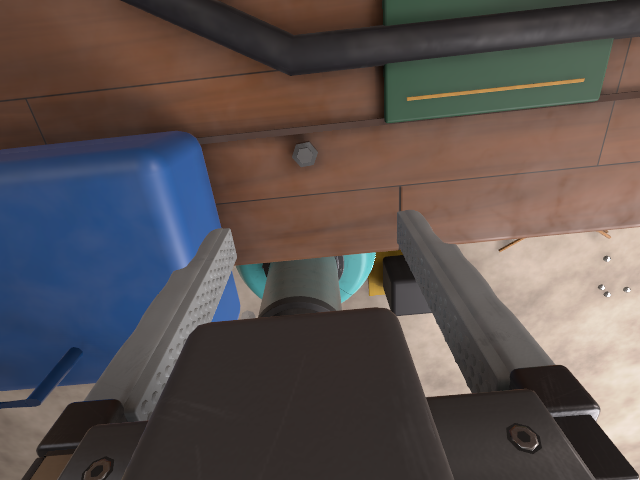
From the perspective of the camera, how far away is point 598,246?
1261 mm

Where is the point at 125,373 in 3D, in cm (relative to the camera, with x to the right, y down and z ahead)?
(-4.9, 3.4, 8.6)

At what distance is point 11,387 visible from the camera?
0.325 m

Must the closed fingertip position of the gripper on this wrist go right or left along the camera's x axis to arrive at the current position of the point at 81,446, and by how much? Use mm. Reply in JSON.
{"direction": "left", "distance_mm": 39}

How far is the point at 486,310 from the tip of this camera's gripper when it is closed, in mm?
92

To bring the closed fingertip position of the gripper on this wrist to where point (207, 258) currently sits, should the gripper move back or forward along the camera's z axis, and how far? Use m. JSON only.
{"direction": "back", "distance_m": 0.030}

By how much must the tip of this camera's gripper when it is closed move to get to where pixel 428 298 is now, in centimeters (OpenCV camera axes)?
(4.2, 2.4, -4.5)

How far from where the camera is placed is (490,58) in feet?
0.978

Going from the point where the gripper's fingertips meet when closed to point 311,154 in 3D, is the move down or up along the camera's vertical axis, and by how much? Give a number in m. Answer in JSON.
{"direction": "up", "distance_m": 0.080}

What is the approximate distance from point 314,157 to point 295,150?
0.020 meters

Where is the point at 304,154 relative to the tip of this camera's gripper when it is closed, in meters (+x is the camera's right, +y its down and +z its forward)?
(-0.012, -0.080, 0.160)

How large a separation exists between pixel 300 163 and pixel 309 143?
2.1 centimetres

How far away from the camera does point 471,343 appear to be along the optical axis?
0.087m

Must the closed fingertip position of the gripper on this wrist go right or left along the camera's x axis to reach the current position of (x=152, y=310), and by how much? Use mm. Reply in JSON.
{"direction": "left", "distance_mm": 51}

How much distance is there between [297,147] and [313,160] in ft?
0.066

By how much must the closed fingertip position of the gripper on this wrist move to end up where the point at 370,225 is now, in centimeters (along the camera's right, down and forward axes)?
(5.9, -1.3, 20.7)

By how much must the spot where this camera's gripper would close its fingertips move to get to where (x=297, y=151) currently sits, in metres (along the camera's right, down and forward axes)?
(-0.019, -0.084, 0.162)

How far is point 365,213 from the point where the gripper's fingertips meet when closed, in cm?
20.9

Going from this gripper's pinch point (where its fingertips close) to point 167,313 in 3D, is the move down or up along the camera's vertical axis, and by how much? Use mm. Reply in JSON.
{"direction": "down", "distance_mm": 26}

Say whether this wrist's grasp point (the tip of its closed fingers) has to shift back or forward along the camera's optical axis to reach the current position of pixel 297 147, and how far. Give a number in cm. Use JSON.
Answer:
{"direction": "forward", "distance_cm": 16.0}
